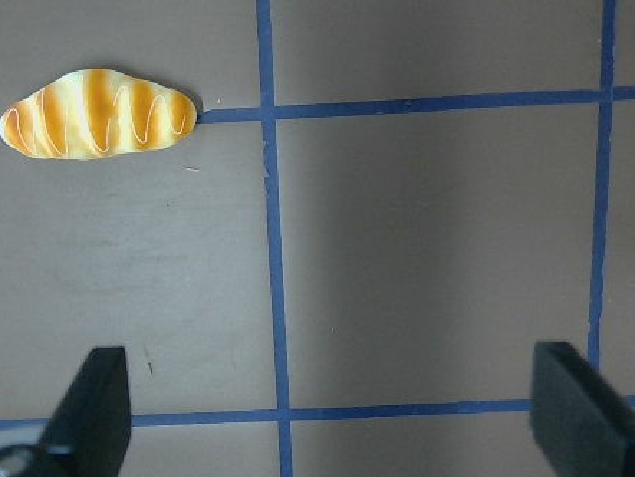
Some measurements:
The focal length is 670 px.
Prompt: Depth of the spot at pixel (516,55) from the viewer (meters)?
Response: Roughly 0.478 m from the viewpoint.

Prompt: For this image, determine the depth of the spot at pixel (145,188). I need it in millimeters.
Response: Around 497 mm.

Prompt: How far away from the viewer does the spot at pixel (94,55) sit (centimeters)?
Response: That's 46.9 cm.

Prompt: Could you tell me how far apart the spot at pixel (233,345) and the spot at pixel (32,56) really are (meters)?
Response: approx 0.264 m

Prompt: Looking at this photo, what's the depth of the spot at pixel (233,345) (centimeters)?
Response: I'd say 53.2 cm.

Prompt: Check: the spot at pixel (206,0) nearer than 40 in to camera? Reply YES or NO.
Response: YES

